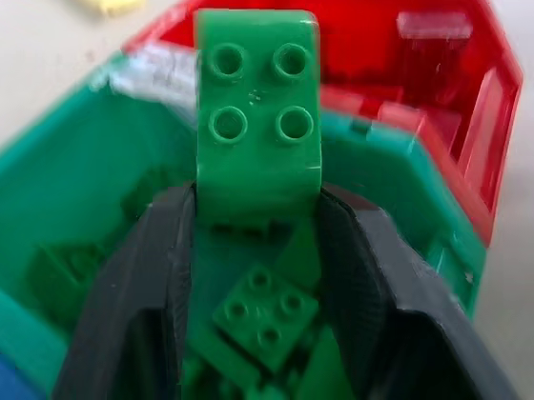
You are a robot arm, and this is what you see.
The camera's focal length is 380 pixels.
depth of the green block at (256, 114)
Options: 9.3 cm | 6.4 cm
9.3 cm
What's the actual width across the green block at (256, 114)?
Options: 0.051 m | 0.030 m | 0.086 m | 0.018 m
0.030 m
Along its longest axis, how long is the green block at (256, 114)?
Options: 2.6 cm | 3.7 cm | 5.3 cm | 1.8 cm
5.3 cm
